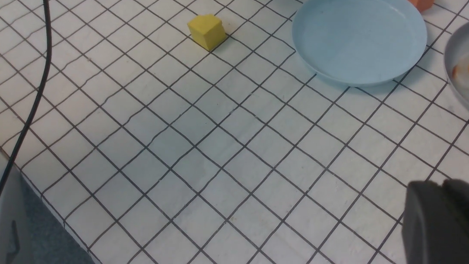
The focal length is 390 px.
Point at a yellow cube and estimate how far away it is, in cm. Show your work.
Location: (205, 27)
Edge pixels: (194, 40), (220, 20)
Apparent span = √((220 - 194)² + (40 - 20)²) = 33 px
True span ≈ 4.8 cm
Depth = focal length × true span / apparent span = 390 × 4.8 / 33 = 56.7 cm
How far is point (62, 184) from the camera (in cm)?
47.4
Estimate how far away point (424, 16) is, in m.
0.588
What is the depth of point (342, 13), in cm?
59.7
